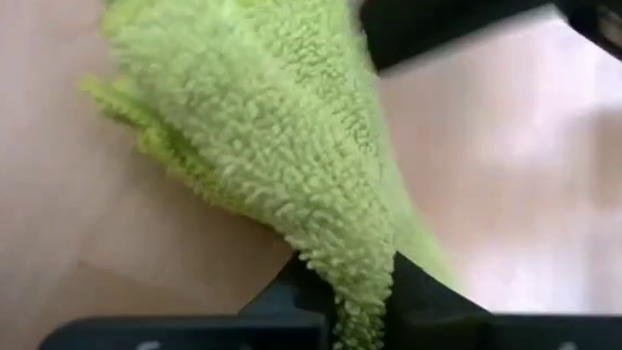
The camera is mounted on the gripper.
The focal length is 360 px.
Estimate the distance between the camera and point column 254, row 273. Give it in cm. 11 cm
Work out which of point column 620, row 11 and point column 219, row 76 is closer to the camera. point column 219, row 76
Please tell me whether point column 70, row 118 or point column 546, row 78 is farther from the camera. point column 546, row 78
